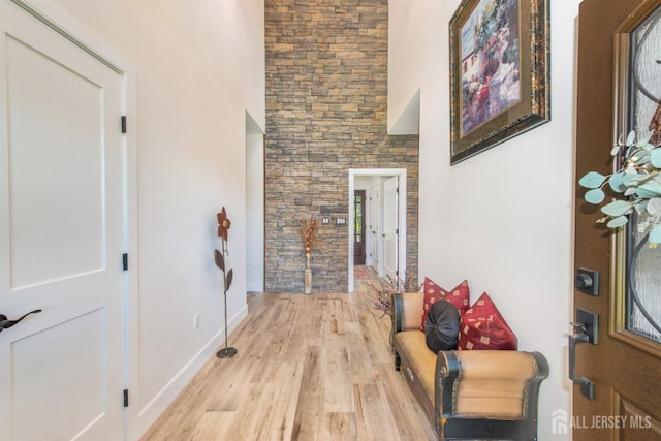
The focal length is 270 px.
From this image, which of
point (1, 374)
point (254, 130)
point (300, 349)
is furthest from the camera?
point (254, 130)

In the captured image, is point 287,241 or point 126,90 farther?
point 287,241

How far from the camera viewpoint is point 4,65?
1.01 m

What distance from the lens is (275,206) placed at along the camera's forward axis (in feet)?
15.3

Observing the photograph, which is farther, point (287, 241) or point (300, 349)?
point (287, 241)

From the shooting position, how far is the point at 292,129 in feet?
15.1

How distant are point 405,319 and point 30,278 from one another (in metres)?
2.24

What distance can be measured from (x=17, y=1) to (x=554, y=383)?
2731mm

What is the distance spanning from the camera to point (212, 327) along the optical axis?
8.58 ft

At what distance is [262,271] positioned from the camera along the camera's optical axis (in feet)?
15.3

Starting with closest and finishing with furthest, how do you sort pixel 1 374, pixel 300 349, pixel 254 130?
pixel 1 374, pixel 300 349, pixel 254 130

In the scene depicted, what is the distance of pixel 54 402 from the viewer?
1.19 m

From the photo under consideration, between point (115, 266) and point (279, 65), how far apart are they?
421cm

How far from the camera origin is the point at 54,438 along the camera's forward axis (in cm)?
118

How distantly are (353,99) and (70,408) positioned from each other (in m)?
4.70

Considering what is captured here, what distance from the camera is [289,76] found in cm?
456

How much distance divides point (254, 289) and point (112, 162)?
3.55 meters

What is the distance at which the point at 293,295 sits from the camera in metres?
4.50

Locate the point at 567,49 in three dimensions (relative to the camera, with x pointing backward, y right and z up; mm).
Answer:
(-1121, 988, 714)

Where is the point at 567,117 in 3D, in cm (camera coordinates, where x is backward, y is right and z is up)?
(-112, 99, 43)

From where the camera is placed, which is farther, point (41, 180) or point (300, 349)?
point (300, 349)

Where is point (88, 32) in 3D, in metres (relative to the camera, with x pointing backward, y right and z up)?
(-1.32, -1.19, 0.92)

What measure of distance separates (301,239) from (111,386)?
3.31 metres
